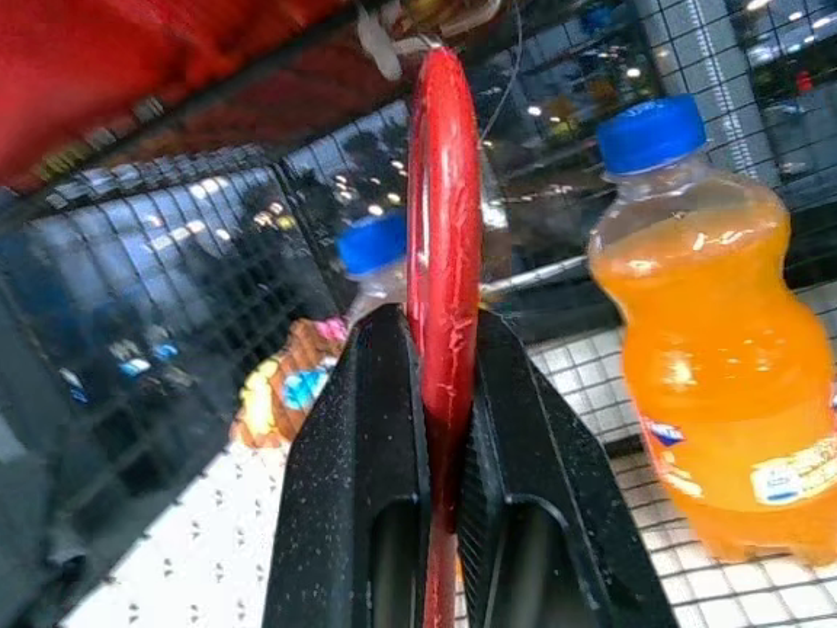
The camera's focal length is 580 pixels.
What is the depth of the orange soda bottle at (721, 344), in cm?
19.2
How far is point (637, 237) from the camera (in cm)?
18.0
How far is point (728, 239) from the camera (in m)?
0.16
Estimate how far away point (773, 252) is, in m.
0.17
